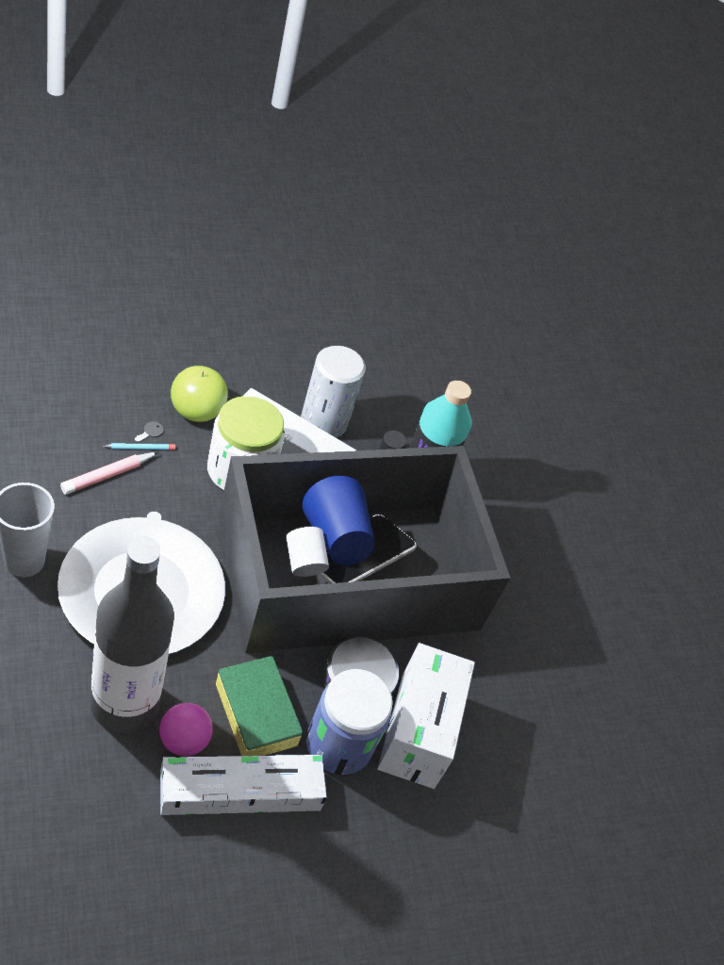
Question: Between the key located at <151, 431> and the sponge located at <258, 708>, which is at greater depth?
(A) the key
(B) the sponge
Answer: (A)

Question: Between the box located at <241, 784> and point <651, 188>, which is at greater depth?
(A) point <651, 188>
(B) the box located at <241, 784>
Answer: (A)

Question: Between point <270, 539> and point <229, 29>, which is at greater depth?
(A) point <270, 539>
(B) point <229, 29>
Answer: (B)

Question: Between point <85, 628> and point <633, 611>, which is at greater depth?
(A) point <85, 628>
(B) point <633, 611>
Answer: (B)

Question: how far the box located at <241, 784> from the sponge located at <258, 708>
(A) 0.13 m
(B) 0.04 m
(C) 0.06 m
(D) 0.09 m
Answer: (D)

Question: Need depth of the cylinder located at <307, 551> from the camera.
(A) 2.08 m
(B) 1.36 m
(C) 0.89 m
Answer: (B)

